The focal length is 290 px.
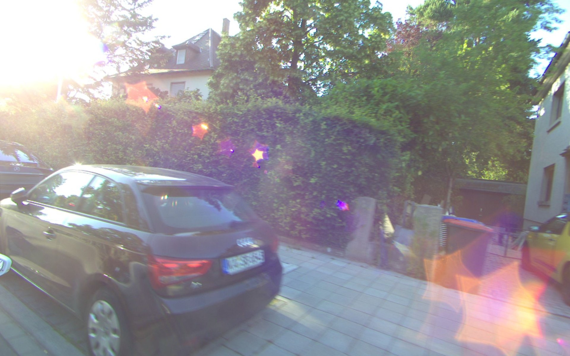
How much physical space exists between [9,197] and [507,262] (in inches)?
389

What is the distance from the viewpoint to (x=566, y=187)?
9.60 meters

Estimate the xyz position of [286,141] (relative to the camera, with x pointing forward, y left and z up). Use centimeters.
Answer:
(614, 0, 89)

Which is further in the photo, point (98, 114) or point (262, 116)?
point (98, 114)

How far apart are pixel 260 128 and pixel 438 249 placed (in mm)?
4201

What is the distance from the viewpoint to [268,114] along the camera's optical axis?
6.50m

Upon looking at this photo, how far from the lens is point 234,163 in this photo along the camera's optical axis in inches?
268

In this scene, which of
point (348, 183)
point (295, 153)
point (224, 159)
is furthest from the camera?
point (224, 159)

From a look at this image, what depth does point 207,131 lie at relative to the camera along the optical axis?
7372 millimetres

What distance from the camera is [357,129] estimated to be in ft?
18.0

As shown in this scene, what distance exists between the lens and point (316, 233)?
19.7 ft

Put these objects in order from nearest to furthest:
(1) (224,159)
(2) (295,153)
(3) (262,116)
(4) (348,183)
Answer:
(4) (348,183)
(2) (295,153)
(3) (262,116)
(1) (224,159)

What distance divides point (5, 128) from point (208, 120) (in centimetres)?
1407

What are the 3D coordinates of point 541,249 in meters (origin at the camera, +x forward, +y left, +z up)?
(5.82, -5.07, -1.21)

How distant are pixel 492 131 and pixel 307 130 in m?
5.24

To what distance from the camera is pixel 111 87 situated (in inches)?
605

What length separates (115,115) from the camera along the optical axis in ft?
30.5

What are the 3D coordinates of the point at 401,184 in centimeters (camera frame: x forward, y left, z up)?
(812, -319, 5)

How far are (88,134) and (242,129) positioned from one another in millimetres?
6907

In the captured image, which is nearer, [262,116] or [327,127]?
[327,127]

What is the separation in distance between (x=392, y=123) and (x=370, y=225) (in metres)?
2.07

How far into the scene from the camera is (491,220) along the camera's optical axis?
64.2ft

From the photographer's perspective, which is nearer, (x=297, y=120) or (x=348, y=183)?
(x=348, y=183)
